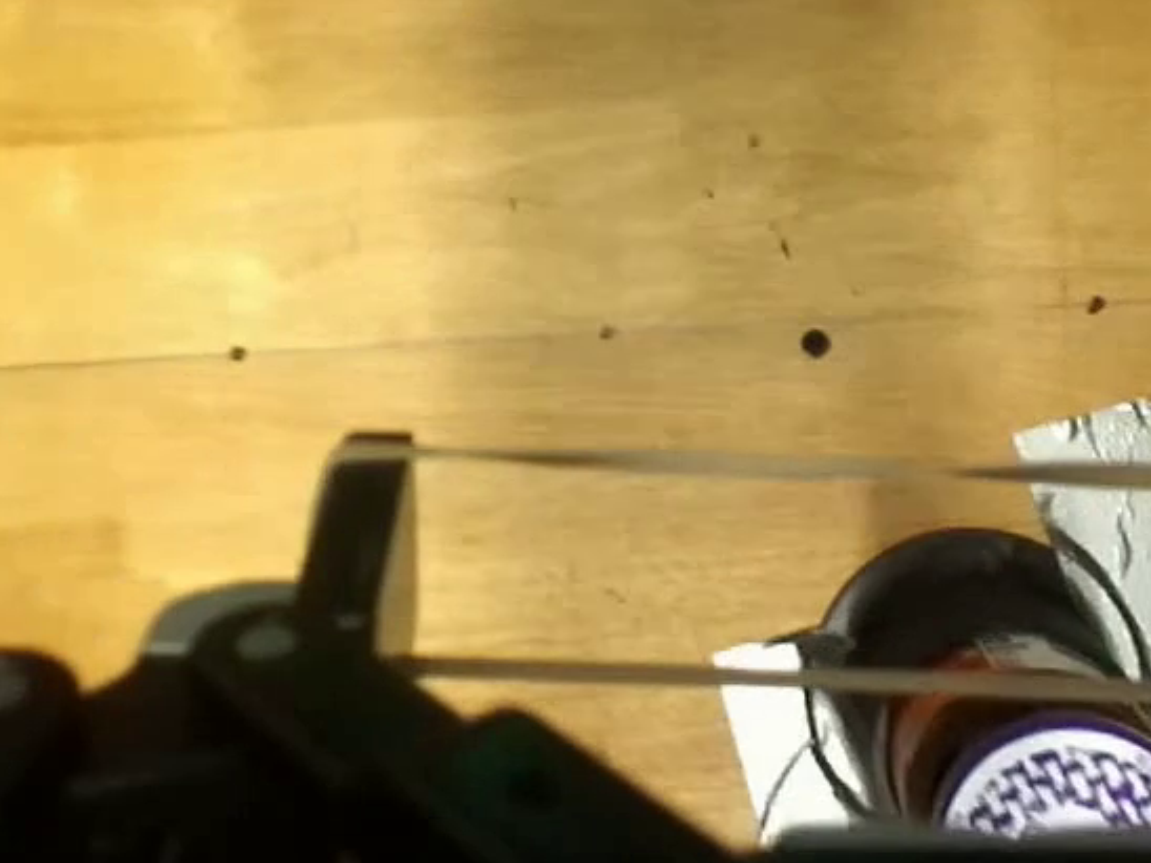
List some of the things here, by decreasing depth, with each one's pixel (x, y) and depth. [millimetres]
silver duct tape strip: [799, 763], 521 mm
black round holder: [925, 599], 482 mm

